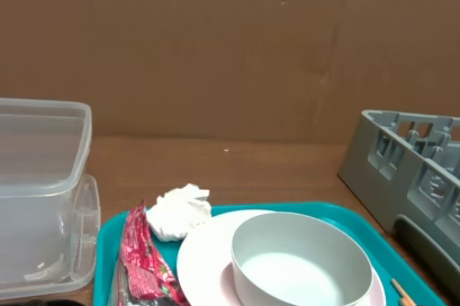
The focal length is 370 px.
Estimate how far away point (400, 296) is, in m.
0.353
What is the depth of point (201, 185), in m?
0.491
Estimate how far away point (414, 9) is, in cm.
58.6
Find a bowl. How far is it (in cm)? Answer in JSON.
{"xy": [301, 264], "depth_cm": 36.1}
